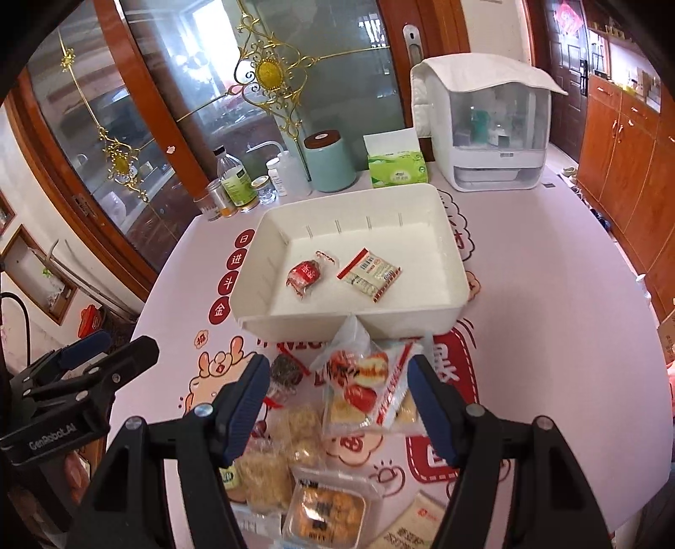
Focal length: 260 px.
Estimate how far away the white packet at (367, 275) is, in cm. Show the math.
Actual size ~ 6.5 cm
Opposite edges: (358, 290), (380, 257)
Size in the image = sqrt((380 - 358)**2 + (290 - 257)**2) = 40 px
Distance = focal length * actual size / size in the image = 260 * 6.5 / 40 = 42.2 cm
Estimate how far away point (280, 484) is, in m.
0.220
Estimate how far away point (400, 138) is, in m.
0.507
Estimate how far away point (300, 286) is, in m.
0.416
